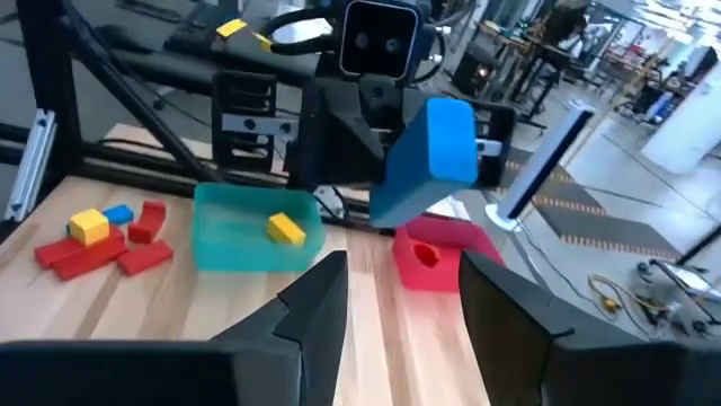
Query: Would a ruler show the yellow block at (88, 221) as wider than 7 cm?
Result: no
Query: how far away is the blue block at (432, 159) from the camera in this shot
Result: 12.1 cm
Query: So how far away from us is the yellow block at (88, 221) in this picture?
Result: 45.6 cm
